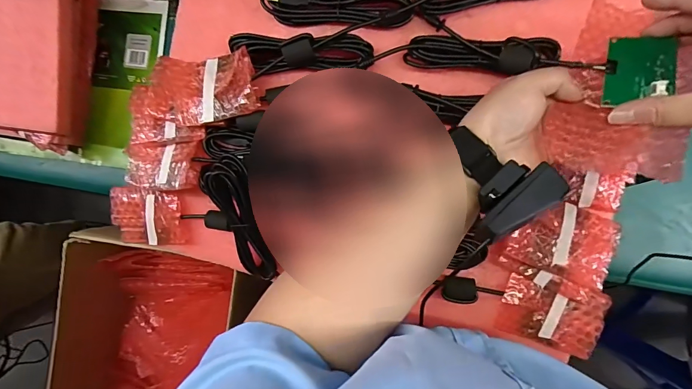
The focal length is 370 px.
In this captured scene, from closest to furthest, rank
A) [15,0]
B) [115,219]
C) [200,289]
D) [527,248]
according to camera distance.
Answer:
[527,248]
[115,219]
[15,0]
[200,289]

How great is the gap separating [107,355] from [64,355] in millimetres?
86

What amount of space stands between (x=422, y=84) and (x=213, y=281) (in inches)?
19.82

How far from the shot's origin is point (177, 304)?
28.58 inches

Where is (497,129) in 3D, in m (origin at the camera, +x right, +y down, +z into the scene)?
(0.117, -0.050, 0.290)

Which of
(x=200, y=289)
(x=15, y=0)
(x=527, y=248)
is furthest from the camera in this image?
(x=200, y=289)

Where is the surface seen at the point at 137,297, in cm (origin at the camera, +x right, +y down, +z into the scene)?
(-41.4, 20.4, 74.3)

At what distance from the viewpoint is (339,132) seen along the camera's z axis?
0.40m

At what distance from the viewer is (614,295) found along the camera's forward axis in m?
1.05

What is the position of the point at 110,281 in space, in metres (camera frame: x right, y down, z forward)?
(-0.429, 0.158, 0.682)

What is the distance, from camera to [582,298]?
37.5 centimetres

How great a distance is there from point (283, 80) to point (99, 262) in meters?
0.49

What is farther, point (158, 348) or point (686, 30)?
point (158, 348)

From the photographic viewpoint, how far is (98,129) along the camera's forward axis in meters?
0.64

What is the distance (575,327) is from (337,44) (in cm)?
37.7

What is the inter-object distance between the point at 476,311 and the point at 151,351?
648 millimetres

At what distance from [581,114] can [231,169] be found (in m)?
0.32

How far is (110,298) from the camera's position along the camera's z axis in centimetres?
68.5

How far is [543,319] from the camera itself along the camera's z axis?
383 millimetres

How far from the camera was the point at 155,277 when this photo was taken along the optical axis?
72.2 cm

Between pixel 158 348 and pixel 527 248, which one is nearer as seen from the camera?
pixel 527 248

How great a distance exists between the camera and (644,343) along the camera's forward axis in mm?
988

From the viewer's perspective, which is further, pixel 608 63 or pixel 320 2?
pixel 320 2
